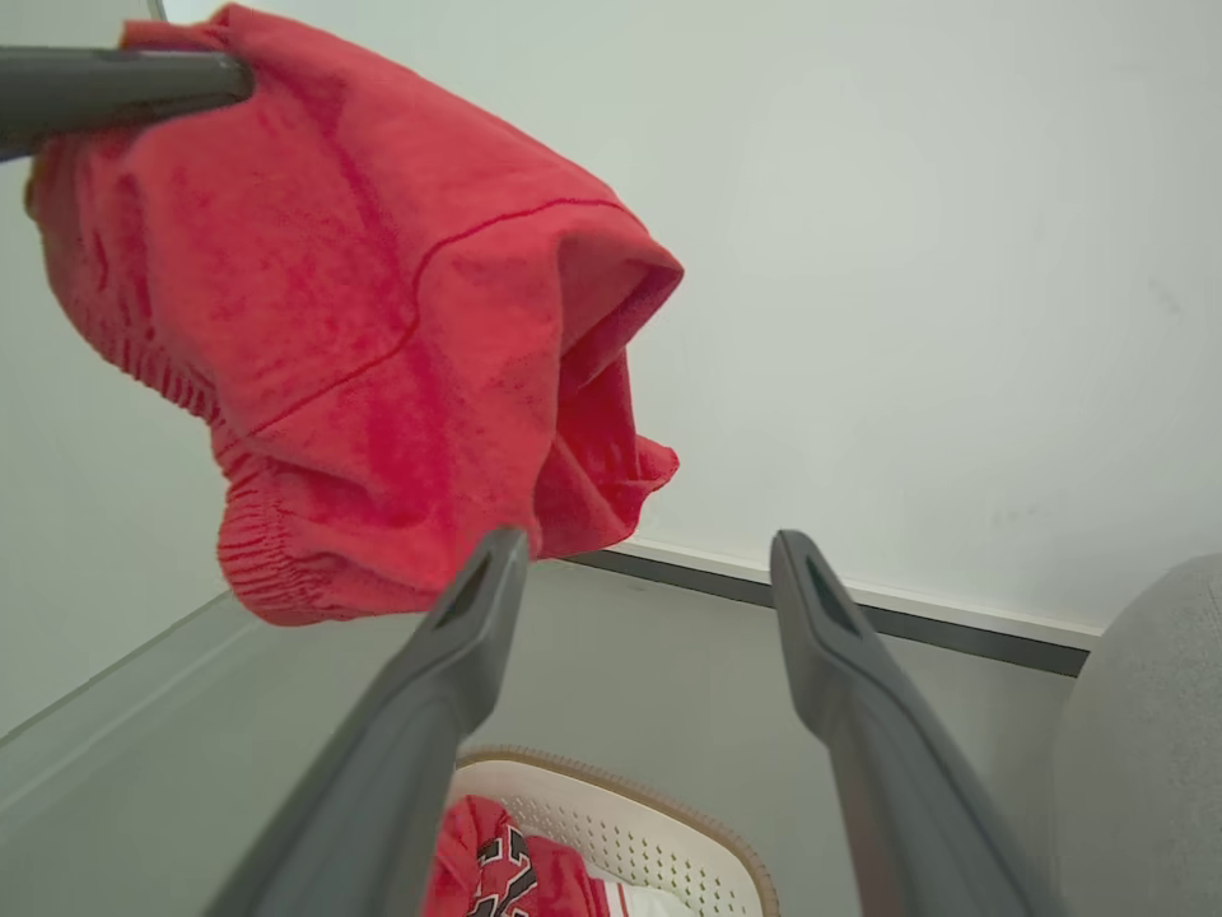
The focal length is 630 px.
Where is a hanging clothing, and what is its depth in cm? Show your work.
Pixel: (379, 319)
Edge pixels: (173, 403), (573, 163)
Size in pixels = sqrt((573 - 173)**2 + (403 - 163)**2) = 466 px
Actual size ~ 11.7 cm
Distance = focal length * actual size / size in pixels = 630 * 11.7 / 466 = 15.8 cm
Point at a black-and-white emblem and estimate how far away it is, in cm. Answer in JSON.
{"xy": [502, 865], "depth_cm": 46.8}
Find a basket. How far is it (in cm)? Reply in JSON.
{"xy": [660, 814], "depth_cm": 47.5}
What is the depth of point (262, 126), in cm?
14.5
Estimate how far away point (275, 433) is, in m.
0.146
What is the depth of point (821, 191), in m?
0.597
